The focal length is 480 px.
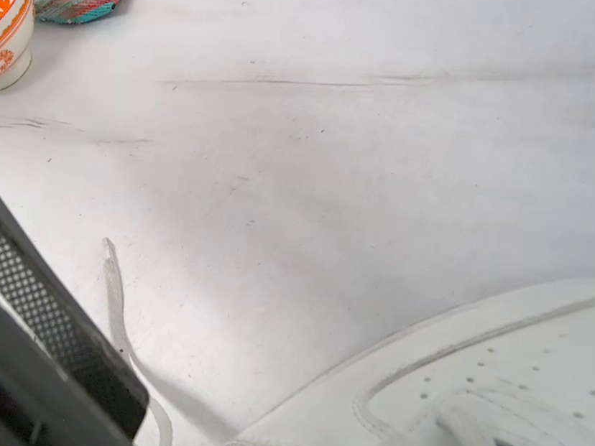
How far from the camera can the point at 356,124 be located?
275mm

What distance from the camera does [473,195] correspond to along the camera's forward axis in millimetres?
244

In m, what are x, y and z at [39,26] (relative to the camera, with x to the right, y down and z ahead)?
(-0.234, -0.172, 0.398)

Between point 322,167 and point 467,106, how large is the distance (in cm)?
7.0

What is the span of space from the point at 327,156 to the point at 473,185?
6.5 cm

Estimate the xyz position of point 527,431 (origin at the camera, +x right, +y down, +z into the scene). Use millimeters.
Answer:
(50, 46, 136)

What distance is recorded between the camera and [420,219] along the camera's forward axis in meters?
0.241

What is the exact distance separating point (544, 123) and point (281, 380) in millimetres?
156

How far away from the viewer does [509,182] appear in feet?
0.802

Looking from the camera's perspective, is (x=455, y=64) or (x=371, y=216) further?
(x=455, y=64)

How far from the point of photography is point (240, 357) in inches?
8.64

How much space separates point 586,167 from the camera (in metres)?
0.243

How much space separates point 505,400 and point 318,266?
0.341ft

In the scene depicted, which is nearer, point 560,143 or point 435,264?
point 435,264

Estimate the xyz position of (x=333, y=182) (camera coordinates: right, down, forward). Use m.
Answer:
(0.015, -0.019, 0.259)

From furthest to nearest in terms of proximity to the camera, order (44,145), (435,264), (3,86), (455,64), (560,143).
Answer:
(3,86)
(44,145)
(455,64)
(560,143)
(435,264)

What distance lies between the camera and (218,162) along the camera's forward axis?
0.278 m

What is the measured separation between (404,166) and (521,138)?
4.6cm

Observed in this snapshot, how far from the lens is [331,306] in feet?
0.744

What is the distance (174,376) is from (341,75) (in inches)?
7.13

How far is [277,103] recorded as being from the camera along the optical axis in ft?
0.960

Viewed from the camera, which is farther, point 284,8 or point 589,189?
point 284,8

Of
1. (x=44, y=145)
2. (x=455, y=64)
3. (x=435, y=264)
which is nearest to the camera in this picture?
(x=435, y=264)
